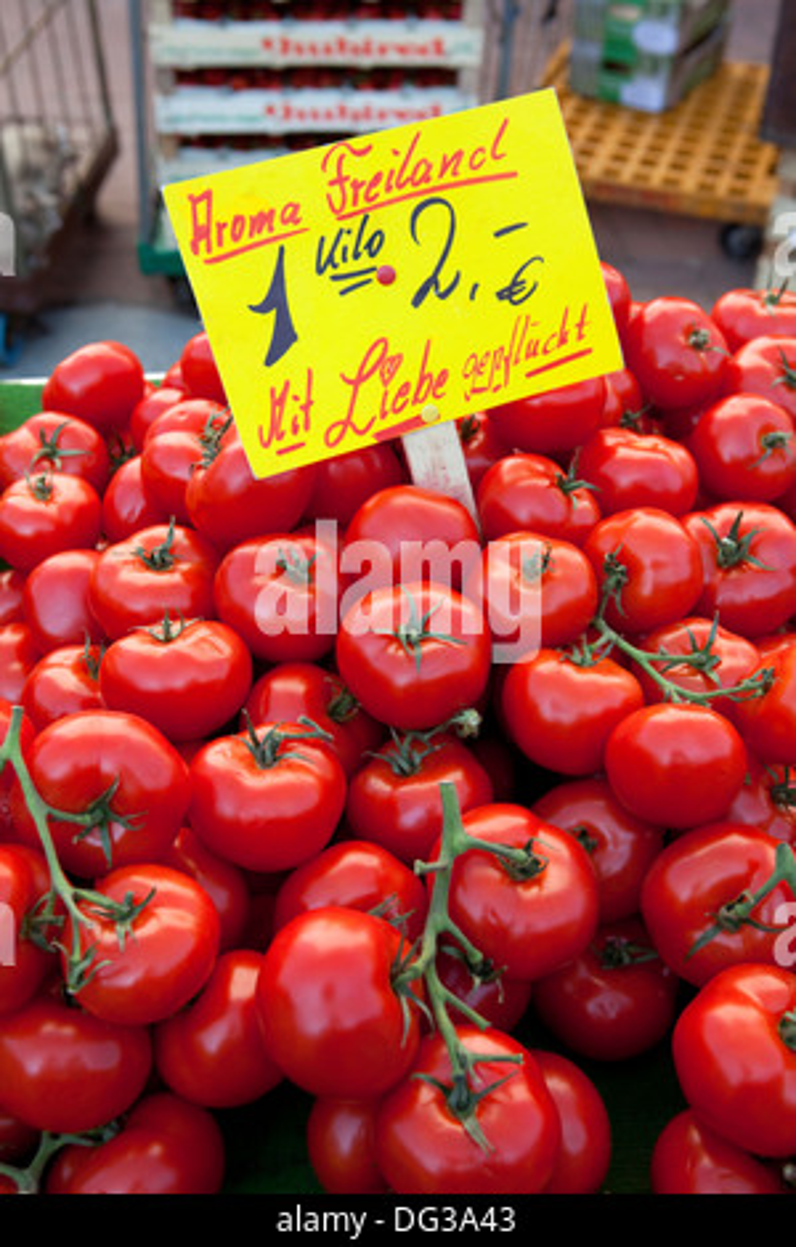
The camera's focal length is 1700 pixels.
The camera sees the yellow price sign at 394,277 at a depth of 840 mm.
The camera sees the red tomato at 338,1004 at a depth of 657 mm.
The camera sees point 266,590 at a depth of 796 mm.
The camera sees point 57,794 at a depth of 703 mm.
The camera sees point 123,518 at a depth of 916 mm.
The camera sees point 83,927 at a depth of 675 mm.
